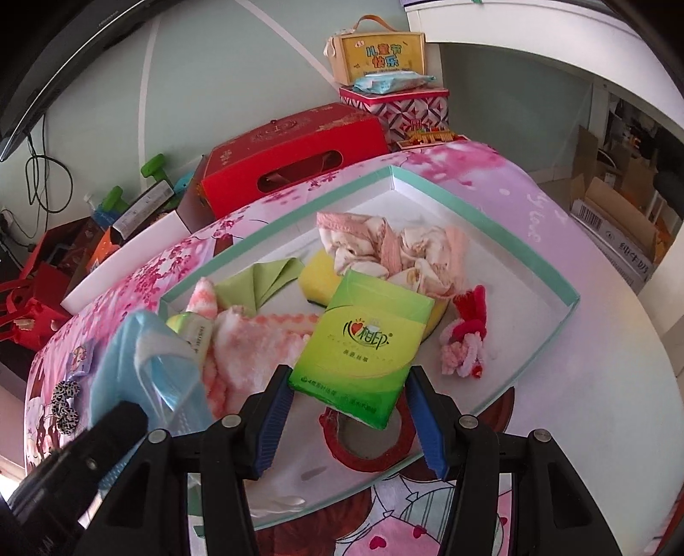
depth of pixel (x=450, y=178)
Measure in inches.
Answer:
10.8in.
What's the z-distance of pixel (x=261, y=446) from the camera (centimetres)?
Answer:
7.3cm.
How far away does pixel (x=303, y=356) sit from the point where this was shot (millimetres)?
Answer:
112mm.
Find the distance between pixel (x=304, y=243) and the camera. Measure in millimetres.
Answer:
256mm.
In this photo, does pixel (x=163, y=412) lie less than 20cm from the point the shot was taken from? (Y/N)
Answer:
Y.
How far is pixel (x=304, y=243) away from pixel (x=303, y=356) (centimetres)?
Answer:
16.7cm.
